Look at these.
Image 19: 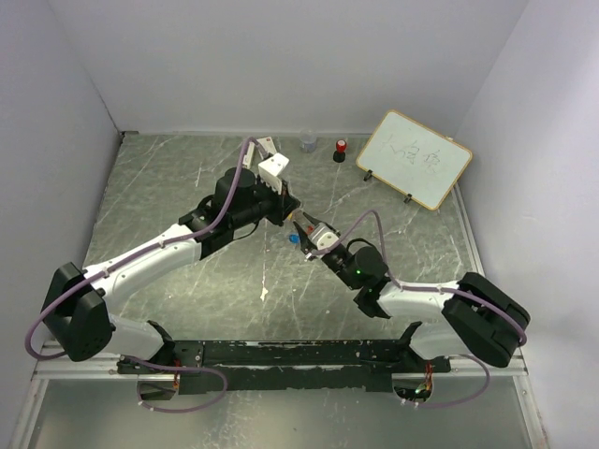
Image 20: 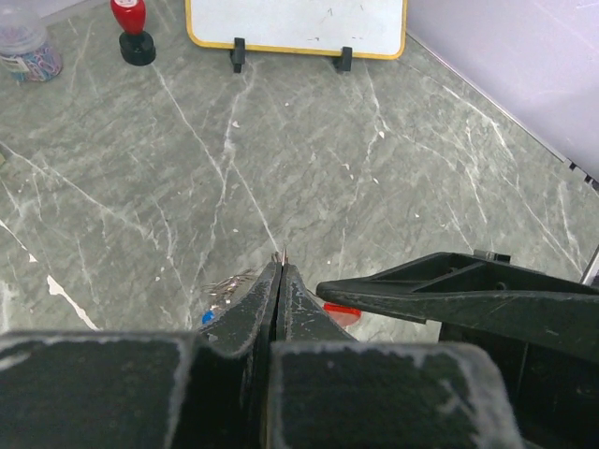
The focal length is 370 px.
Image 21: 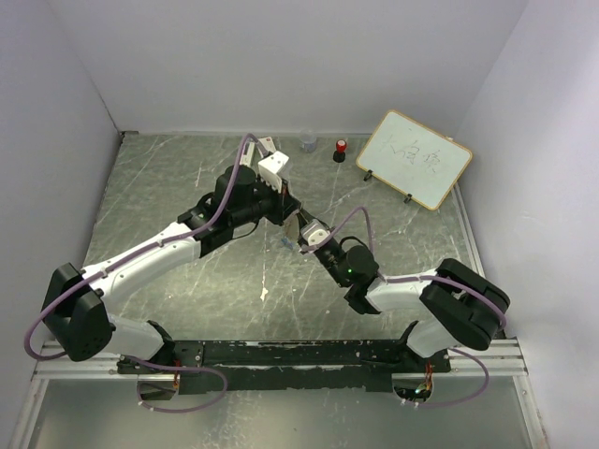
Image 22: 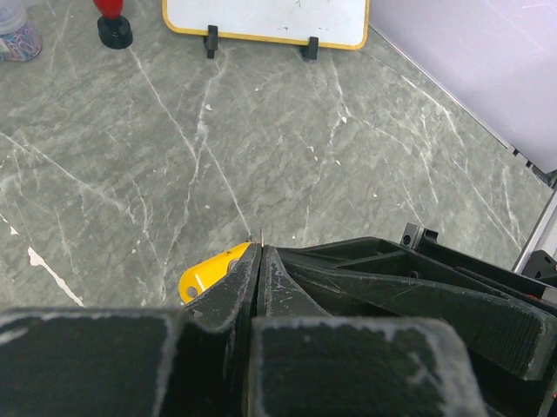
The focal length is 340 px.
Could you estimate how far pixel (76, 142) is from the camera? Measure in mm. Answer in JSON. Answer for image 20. {"estimate_mm": 402}
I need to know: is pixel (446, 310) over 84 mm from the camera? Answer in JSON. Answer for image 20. {"estimate": true}
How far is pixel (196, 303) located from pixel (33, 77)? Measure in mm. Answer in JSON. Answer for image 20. {"estimate_mm": 321}
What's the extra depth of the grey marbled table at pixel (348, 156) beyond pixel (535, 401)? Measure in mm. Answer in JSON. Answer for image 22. {"estimate_mm": 362}
